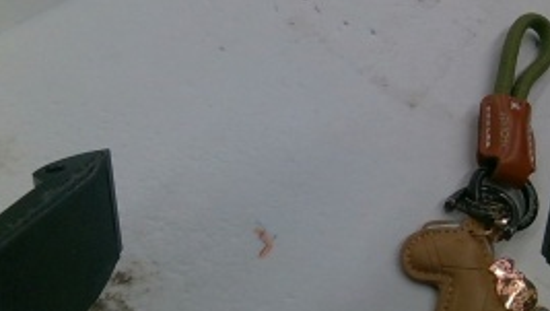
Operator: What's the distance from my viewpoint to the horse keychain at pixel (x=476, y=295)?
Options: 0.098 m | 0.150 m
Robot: 0.150 m
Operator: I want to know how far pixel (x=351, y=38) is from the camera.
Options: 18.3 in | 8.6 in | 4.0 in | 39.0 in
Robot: 8.6 in
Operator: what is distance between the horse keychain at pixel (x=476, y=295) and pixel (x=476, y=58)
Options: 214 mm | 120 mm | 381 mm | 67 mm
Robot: 120 mm
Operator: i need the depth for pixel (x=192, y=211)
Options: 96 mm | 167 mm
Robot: 167 mm
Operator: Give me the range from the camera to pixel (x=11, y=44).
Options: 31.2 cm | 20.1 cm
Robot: 20.1 cm
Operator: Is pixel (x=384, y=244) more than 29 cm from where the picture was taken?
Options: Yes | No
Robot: No
